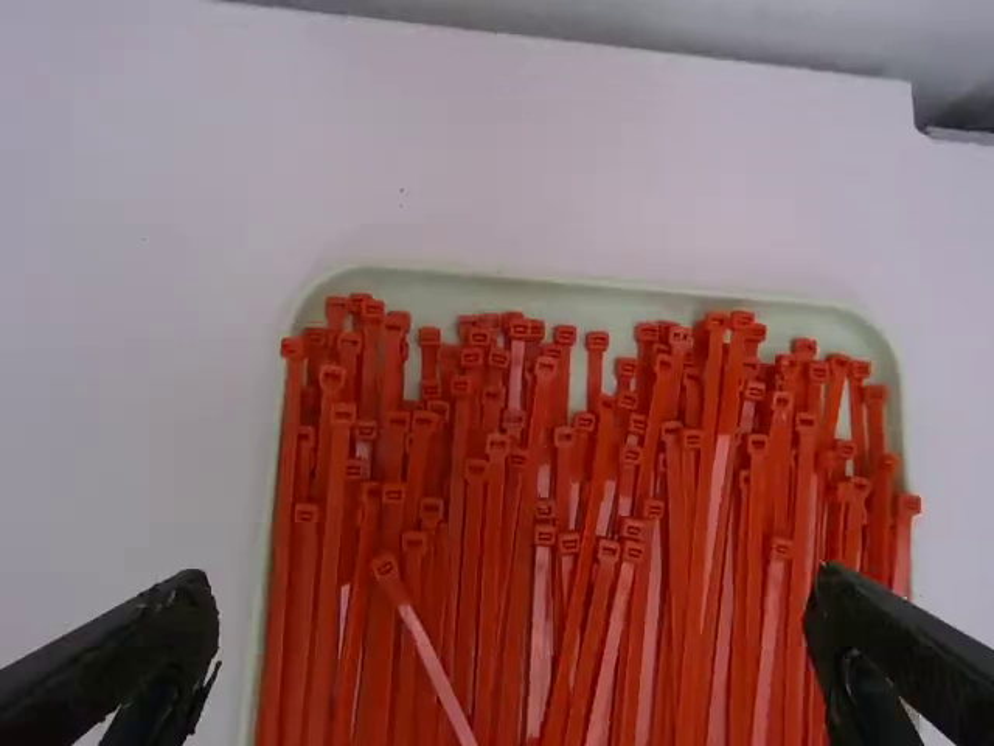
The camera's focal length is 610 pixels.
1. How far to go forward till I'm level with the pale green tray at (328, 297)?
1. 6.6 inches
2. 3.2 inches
1
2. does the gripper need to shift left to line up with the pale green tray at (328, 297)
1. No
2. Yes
2
